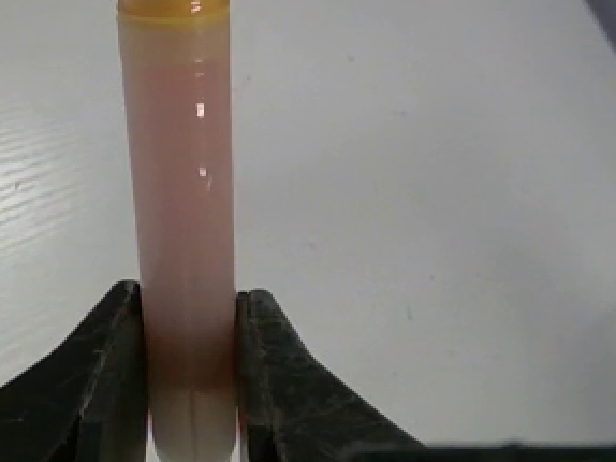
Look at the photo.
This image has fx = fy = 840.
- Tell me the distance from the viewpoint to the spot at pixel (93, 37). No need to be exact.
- 38cm
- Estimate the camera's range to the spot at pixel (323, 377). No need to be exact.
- 10cm
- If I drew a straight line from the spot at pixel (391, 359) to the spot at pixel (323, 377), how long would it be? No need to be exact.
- 32cm
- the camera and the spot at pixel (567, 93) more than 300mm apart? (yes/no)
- Yes
